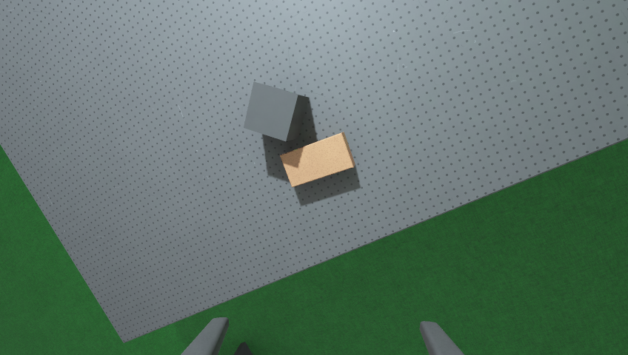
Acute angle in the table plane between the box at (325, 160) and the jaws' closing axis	20°
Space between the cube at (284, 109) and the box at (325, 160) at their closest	11mm
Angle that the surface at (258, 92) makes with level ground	0°
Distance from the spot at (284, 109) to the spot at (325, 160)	69mm
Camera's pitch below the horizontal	73°
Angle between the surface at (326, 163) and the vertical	90°
